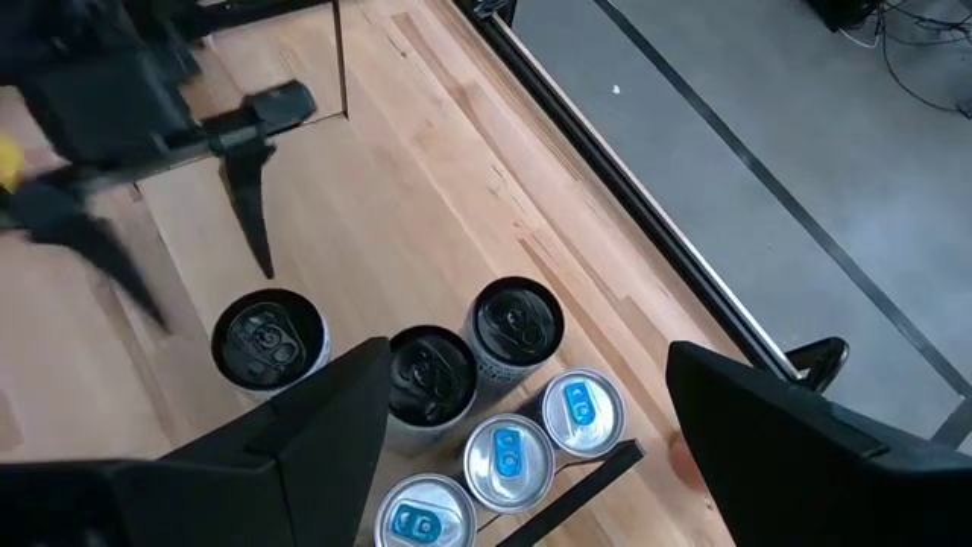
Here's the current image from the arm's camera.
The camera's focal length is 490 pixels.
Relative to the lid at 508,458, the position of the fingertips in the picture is higher.
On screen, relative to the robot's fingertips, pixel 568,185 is higher.
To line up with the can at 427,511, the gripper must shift left.
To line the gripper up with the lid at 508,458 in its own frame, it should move 4 mm to the left and 134 mm down.
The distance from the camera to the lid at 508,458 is 270 mm.
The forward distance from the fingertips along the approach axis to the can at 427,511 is 98 mm.
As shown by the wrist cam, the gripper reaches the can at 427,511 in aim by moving down.
